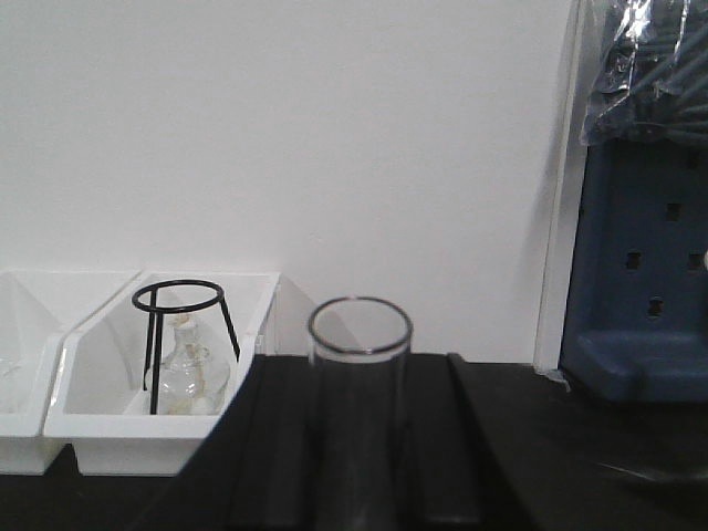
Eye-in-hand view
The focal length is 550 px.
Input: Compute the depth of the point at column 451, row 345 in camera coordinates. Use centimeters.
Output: 67.0 centimeters
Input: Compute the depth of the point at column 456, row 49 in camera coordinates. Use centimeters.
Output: 58.1 centimeters
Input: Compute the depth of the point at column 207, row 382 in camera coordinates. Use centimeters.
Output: 53.8 centimeters
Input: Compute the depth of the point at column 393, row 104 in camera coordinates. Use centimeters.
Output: 59.4 centimeters
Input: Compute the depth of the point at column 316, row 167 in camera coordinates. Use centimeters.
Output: 60.9 centimeters
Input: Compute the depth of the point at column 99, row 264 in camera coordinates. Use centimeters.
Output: 63.3 centimeters
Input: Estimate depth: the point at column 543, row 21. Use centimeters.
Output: 57.6 centimeters
